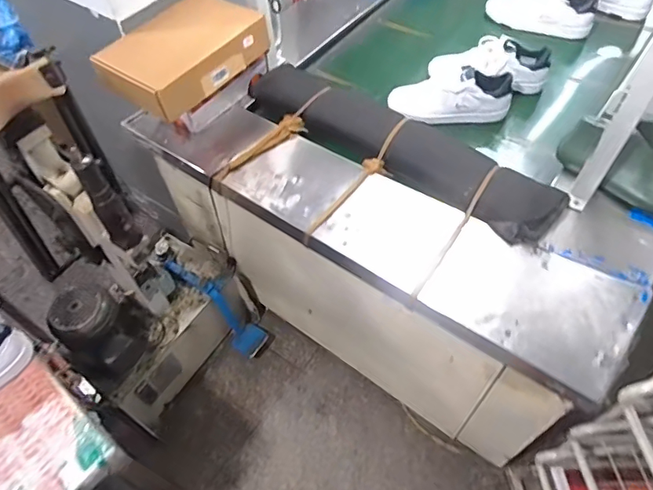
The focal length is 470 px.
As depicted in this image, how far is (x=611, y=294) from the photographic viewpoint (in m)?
0.870

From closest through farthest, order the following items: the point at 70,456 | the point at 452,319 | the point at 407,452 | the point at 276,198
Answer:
the point at 70,456
the point at 452,319
the point at 276,198
the point at 407,452

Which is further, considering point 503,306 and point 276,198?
point 276,198

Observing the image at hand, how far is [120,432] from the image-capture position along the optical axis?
1369 mm

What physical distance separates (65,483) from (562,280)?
92.4 cm

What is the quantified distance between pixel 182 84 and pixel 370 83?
0.589m

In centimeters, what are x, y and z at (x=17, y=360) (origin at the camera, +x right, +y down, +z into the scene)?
(-55.8, 20.8, 81.3)

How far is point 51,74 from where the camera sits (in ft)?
2.774

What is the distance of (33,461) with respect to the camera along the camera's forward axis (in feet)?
2.386

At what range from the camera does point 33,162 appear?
1.011 m

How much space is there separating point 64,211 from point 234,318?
0.735 metres

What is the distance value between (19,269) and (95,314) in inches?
39.40

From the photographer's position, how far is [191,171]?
1.211 meters

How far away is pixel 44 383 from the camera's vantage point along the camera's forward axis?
2.598 ft

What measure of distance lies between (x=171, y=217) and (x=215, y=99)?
35.79 inches

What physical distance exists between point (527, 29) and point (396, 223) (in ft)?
2.886

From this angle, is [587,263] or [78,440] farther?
[587,263]

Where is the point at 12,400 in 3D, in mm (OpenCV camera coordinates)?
(-554, 274, 794)

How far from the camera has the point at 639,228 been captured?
97.7cm

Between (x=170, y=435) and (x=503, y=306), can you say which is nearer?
(x=503, y=306)

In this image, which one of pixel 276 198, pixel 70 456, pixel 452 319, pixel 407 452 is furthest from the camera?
pixel 407 452

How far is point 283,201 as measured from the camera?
1.081m

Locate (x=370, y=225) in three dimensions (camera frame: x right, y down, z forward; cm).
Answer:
(9.5, -4.2, 102.6)
